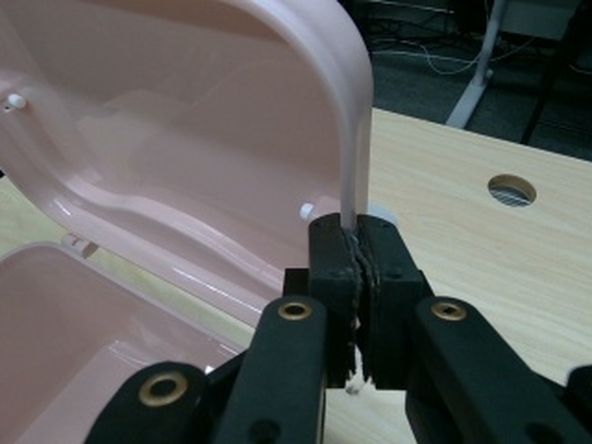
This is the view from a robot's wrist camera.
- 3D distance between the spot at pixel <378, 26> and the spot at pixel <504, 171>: 193 cm
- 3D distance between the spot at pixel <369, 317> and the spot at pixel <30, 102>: 20 cm
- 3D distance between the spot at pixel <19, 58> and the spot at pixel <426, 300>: 21 cm
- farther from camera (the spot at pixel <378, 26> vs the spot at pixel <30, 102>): The spot at pixel <378, 26>
